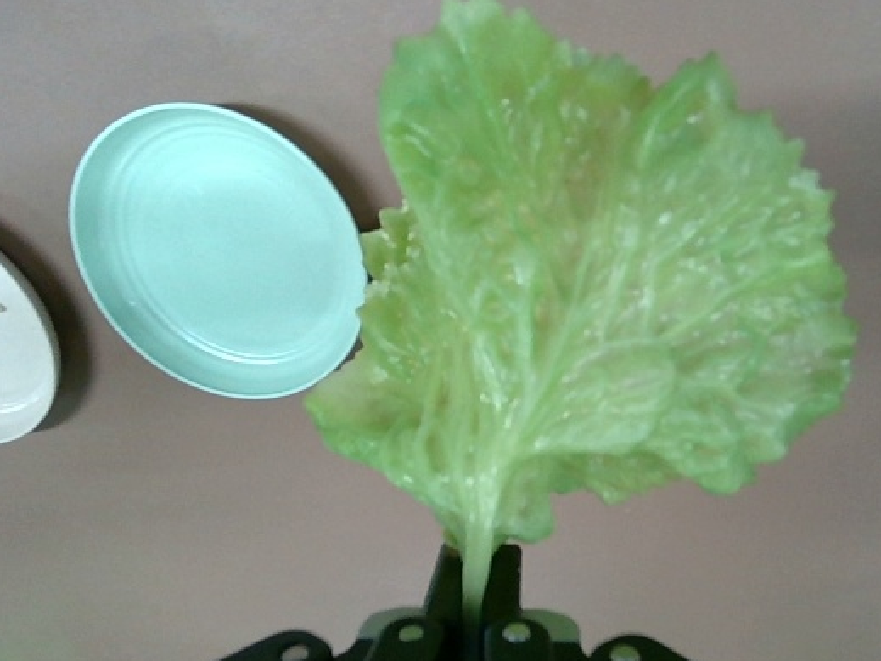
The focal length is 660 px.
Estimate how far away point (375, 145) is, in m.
0.403
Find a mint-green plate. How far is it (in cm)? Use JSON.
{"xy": [214, 240], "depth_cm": 43.8}
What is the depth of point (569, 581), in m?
0.541
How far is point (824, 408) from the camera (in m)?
0.137
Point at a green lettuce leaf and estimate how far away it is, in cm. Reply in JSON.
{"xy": [603, 310], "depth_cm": 12.8}
